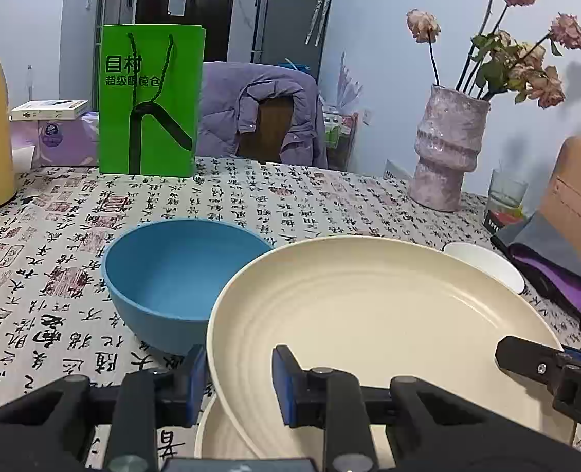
The green paper bag at x=151, y=100 sits 0.599 m from the camera.
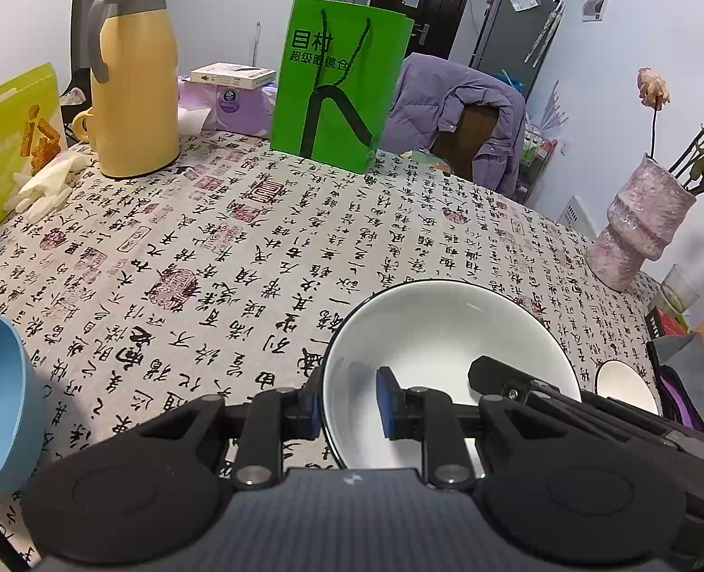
The purple jacket at x=456, y=116 sits 1.020 m from the camera.
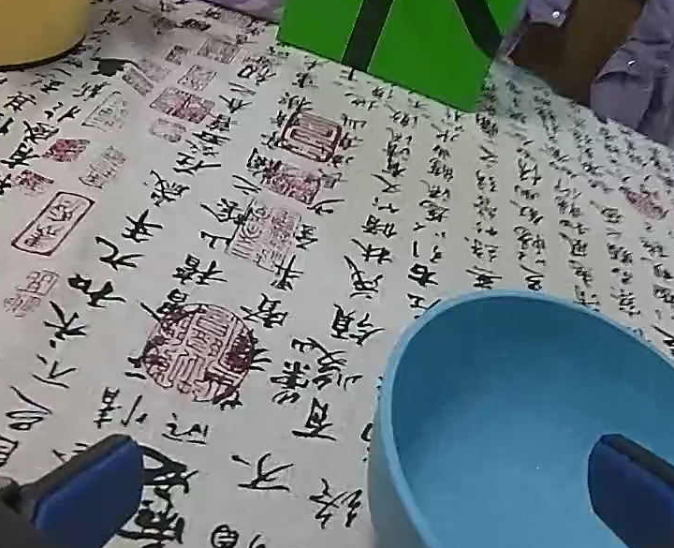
The surface at x=396, y=366 sits 0.216 m from the camera.
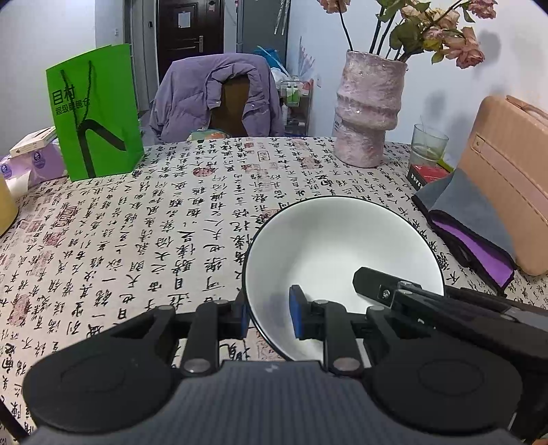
The calligraphy-print tablecloth at x=154, y=239 sits 0.335 m from the camera.
